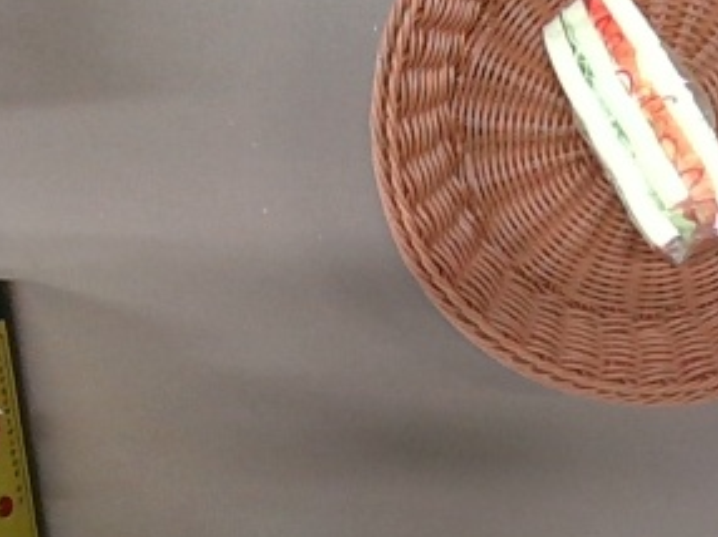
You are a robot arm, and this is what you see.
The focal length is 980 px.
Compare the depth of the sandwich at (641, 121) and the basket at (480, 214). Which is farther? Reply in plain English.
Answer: Between the basket at (480, 214) and the sandwich at (641, 121), the one that lies farther from the camera is the basket.
